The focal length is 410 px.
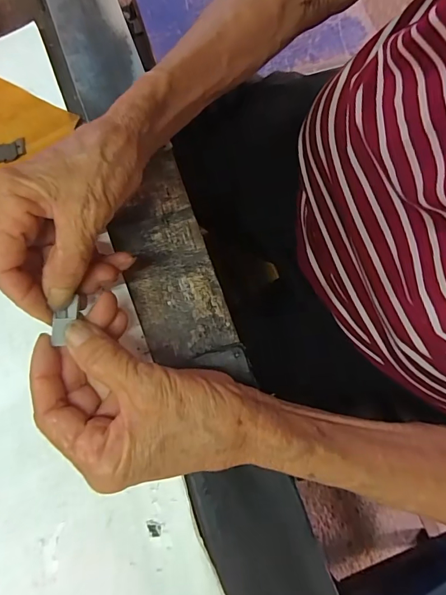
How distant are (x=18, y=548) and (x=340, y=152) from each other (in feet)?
1.025

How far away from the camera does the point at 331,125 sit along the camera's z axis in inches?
11.29

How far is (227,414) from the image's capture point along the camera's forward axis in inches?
7.72

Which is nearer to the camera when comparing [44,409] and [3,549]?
[44,409]

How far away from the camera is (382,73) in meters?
0.254

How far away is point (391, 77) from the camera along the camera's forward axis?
0.247 meters

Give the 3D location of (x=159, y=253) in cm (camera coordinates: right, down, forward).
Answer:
(-4.6, -3.2, 26.9)

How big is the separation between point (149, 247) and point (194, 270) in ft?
0.109

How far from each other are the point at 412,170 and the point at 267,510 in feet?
0.692

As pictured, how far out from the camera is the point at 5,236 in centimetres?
18.4

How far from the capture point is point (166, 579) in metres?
0.244

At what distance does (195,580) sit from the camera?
0.802ft

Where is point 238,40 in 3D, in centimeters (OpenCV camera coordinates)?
(0.7, -17.2, 25.7)

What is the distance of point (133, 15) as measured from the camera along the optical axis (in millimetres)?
1007

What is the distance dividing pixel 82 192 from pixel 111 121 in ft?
0.144

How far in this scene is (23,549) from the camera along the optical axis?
9.24 inches

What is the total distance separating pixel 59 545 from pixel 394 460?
18.8cm

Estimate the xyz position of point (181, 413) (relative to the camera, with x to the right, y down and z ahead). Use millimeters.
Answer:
(-22, 49, 189)

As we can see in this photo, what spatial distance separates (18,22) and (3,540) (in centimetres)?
35.2
